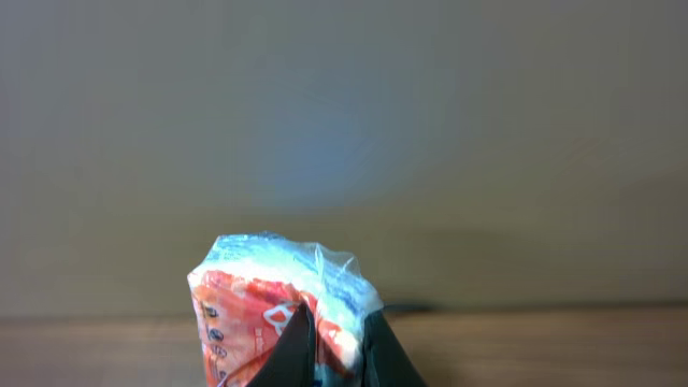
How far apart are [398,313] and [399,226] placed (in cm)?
9.6

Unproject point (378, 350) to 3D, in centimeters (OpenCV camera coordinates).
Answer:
(0.7, 3.0, 6.7)

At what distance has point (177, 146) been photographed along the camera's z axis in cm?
21.1

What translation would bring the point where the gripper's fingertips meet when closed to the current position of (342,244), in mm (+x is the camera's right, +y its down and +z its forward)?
(1, 2, 154)

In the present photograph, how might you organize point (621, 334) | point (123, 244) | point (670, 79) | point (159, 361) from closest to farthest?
point (670, 79)
point (621, 334)
point (123, 244)
point (159, 361)

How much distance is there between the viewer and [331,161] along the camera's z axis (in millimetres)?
204

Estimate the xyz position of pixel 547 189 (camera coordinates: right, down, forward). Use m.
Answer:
(0.117, -0.002, 0.196)

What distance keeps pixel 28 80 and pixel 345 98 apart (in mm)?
178

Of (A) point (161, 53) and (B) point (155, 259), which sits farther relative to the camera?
(B) point (155, 259)

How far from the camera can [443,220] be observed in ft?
0.728

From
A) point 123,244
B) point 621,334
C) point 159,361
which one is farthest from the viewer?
point 159,361

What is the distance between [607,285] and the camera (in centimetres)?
24.0

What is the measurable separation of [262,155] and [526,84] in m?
0.143

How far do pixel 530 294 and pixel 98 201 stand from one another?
1.071ft

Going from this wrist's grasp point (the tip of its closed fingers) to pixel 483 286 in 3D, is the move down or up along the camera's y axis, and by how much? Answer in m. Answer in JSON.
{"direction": "down", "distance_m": 0.035}

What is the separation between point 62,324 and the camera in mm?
382

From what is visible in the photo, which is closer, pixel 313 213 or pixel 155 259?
pixel 313 213

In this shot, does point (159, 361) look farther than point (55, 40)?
Yes

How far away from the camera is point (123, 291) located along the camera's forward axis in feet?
1.097

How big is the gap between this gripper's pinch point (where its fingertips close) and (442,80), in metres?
0.122

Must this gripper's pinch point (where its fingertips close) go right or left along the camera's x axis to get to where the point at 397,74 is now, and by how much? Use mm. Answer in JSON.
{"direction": "right", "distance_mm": 27}

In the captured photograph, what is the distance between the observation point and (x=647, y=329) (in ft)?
0.761

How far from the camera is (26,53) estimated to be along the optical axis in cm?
18.3

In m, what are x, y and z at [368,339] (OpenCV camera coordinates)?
(0.006, 0.031, 0.073)

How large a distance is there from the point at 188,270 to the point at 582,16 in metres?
0.308

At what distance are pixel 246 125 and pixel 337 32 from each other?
7.3 centimetres

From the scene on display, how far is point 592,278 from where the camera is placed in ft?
0.780
